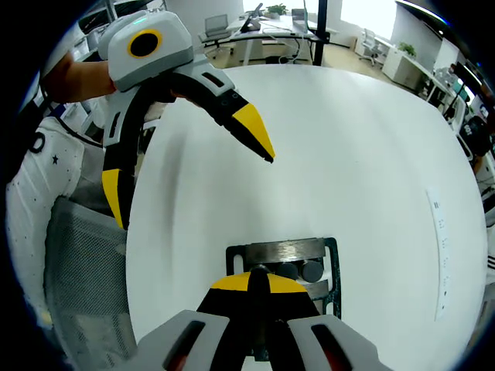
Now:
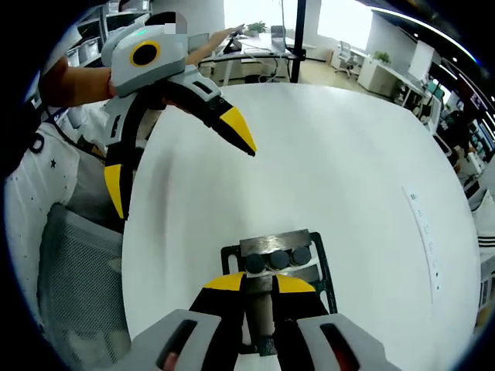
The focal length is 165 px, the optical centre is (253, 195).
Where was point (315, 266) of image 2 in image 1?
[326, 280]
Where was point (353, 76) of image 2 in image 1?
[377, 65]
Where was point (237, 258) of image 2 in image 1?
[242, 259]
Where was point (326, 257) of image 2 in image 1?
[338, 267]
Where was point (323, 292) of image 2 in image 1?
[330, 304]
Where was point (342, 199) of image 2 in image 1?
[363, 204]
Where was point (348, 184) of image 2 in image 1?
[371, 186]
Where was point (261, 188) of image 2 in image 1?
[277, 184]
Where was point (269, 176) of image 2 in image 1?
[287, 172]
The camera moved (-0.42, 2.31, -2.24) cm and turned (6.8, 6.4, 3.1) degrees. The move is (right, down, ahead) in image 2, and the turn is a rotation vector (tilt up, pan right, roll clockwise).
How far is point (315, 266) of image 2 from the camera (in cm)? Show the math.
In image 1: (326, 280)
Lens distortion: too large to triangulate
Depth ≈ 15.8 cm
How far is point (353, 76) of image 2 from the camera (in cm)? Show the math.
In image 1: (377, 65)
Lens distortion: too large to triangulate
Depth ≈ 233.0 cm
